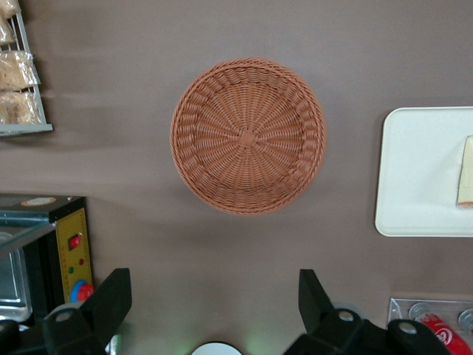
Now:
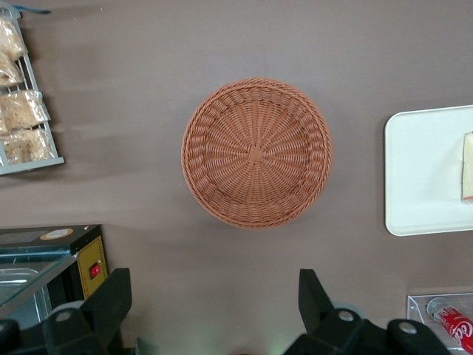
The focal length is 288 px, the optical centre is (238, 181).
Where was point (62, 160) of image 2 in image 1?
[51, 128]
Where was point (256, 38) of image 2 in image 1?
[258, 16]
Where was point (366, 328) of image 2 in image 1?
on the gripper
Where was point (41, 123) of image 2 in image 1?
[31, 87]
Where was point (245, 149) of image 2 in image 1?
[237, 132]
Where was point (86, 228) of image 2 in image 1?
[69, 198]
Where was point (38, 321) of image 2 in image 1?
[13, 287]
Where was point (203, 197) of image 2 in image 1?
[190, 177]
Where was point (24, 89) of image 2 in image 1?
[16, 49]
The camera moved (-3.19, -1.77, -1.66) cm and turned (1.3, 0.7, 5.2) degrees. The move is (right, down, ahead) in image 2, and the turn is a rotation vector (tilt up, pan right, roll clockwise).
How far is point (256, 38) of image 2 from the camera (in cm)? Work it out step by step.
Same point in image 1: (258, 16)
Lens distortion: small
Without the rotation = (258, 16) rotated by (-1.3, -0.7, -5.2) degrees = (240, 24)
Disparity in x = 240 - 256 = -16 px
Pixels from centre = 240 - 238 = 2 px
Depth = (focal length * move right - pixels from centre * move ahead) / disparity = (288 * (-3.19) - 2 * (-1.66)) / (-16) = (-918.72 - (-3.32)) / (-16) = -915.4 / (-16) = 57.2 cm
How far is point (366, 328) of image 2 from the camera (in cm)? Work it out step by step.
Same point in image 1: it moves with the camera, so can't triangulate
Depth ≈ 10.2 cm
